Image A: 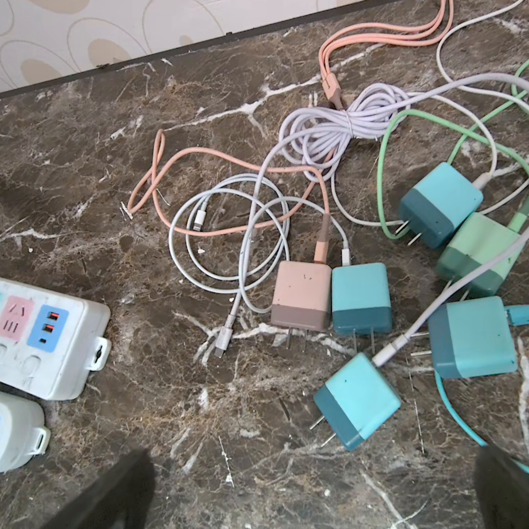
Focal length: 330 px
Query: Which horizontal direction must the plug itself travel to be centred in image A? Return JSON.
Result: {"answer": "left"}
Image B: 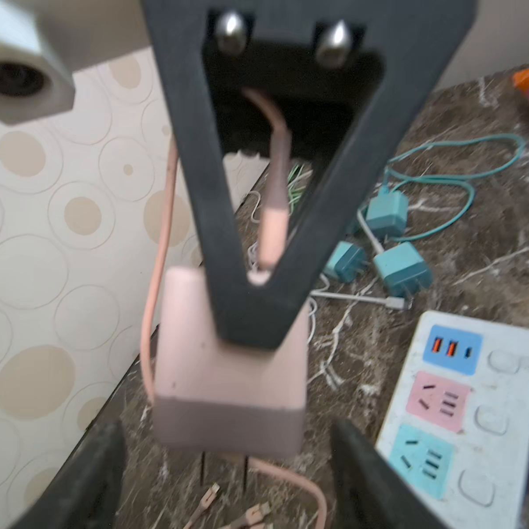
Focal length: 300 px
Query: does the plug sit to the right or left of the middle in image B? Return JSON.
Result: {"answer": "right"}
